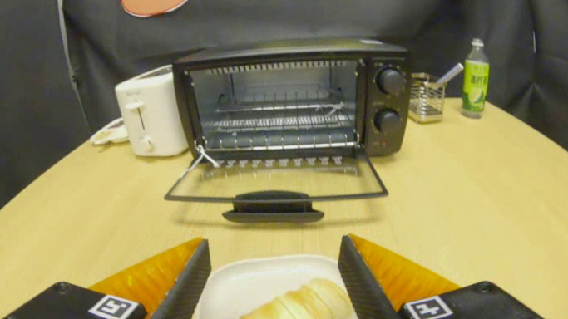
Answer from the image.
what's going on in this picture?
a gripper is held over a white plate of what looks like bread, facing an open black toaster oven on a light wooden table, with a white appliance, a metal mesh holder and a green-labelled bottle further back.
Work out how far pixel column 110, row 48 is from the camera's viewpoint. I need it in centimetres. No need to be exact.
70
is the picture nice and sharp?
not really, it looks a bit soft and grainy.
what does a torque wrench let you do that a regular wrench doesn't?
it lets you tighten a bolt to a specific torque.
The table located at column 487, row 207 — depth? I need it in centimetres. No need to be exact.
28
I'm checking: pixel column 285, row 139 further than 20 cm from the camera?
Yes.
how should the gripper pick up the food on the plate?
gently, without squashing it
